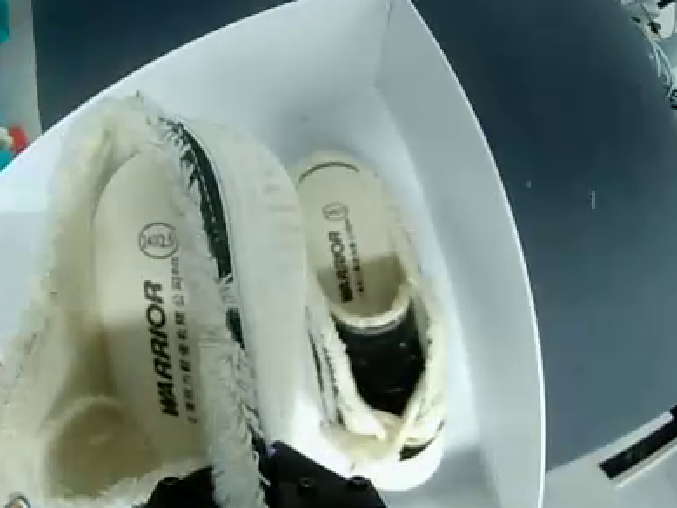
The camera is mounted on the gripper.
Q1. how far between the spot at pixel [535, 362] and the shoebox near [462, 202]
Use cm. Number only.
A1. 10.0

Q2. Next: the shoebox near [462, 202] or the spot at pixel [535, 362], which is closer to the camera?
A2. spot at pixel [535, 362]

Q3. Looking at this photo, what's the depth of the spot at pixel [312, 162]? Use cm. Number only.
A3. 25.0

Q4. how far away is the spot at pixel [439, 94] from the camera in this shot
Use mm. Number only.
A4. 171

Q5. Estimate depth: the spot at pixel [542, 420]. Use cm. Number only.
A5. 15.6

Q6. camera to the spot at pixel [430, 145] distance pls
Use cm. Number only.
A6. 22.6

